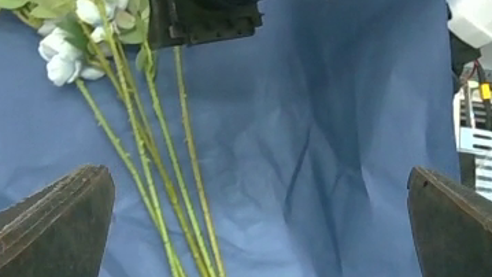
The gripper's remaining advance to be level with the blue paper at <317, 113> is 0.220 meters.
